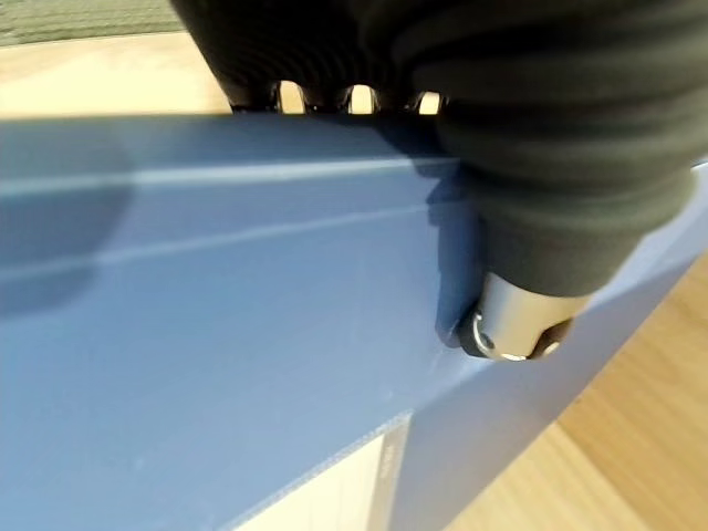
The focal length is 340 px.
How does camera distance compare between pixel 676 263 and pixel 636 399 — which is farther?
pixel 636 399

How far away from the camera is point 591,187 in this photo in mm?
54

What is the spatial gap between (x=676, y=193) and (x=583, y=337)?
0.382 ft

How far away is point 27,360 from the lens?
1.87 inches

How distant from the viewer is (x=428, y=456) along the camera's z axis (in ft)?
0.452

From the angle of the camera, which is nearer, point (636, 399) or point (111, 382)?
point (111, 382)

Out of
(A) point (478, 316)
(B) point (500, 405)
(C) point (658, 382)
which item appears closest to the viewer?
(A) point (478, 316)

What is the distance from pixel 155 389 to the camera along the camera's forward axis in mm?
61

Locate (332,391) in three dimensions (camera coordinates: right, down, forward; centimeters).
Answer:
(-0.7, 2.6, 8.5)

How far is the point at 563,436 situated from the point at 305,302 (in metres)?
0.413

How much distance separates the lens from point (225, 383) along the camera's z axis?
68 mm

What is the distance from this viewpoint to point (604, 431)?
33.1 centimetres

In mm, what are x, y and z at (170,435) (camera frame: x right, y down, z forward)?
(-38, 30, 68)

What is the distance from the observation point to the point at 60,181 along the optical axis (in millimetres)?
38

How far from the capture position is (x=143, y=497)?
0.242 ft

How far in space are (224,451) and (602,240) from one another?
0.088 meters

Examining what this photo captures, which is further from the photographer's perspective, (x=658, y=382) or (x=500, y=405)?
(x=658, y=382)

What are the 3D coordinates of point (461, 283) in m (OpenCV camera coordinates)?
(0.025, 0.000, 0.085)

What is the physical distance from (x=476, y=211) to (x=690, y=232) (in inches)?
5.42

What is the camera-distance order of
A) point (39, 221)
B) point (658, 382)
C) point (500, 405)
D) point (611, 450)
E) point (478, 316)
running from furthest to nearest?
point (611, 450) → point (658, 382) → point (500, 405) → point (478, 316) → point (39, 221)

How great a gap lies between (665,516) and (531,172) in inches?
15.09

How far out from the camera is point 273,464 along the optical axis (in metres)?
0.090

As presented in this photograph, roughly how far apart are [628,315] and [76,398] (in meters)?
0.217
